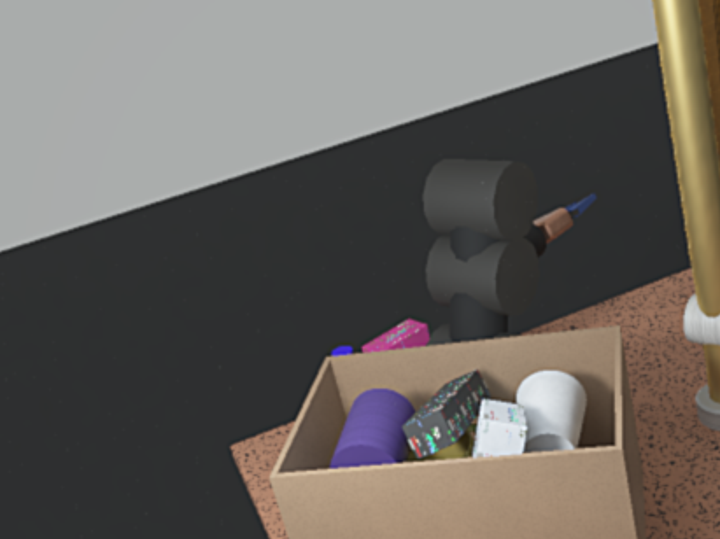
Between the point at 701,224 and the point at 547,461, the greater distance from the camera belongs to the point at 701,224.
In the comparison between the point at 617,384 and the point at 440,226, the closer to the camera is the point at 617,384.
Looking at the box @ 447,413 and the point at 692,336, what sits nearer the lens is the box @ 447,413.
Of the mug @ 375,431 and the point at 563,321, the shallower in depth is the mug @ 375,431.
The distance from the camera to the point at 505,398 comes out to 1.35 meters.
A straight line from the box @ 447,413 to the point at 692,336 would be 0.41 meters long.
